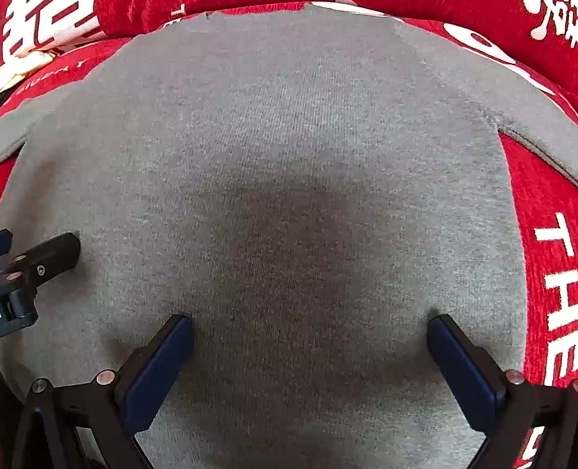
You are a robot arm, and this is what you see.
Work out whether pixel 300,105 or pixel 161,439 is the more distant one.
Pixel 300,105.
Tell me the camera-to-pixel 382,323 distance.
About 3.9 inches.
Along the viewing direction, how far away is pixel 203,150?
About 5.5 inches.
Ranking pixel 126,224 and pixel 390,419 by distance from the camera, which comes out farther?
Pixel 126,224.
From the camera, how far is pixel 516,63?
About 9.4 inches.
